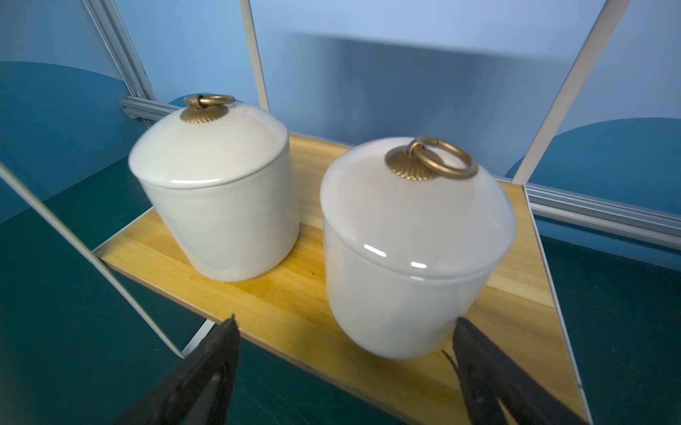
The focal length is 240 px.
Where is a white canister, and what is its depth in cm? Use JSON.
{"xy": [419, 217], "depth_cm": 8.8}
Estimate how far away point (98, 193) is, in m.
0.468
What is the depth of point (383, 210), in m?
0.090
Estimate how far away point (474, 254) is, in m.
0.083
